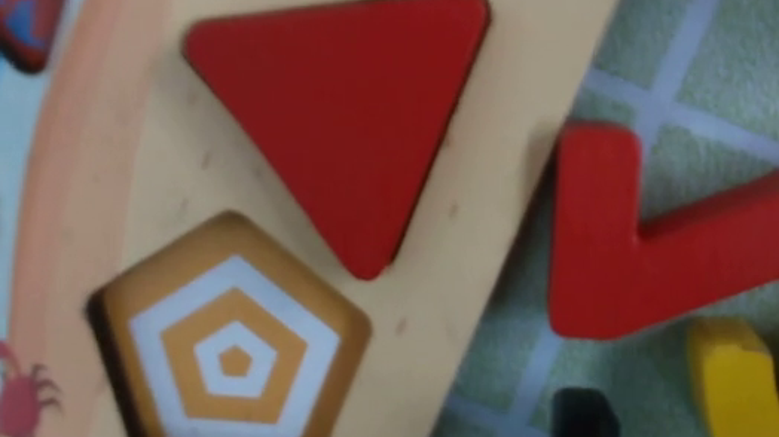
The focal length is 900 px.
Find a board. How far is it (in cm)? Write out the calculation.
Position in the image: (140, 155)
Edge pixels: (49, 81), (496, 276)
Size in the image = √((496 − 49)² + (276 − 81)²) = 488 px
True size ≈ 6.0 cm
Distance = focal length × true size ÷ size in the image = 900 × 6.0 ÷ 488 = 11.1 cm
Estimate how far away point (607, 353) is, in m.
0.121
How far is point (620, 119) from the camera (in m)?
0.115
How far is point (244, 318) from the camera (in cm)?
11.8
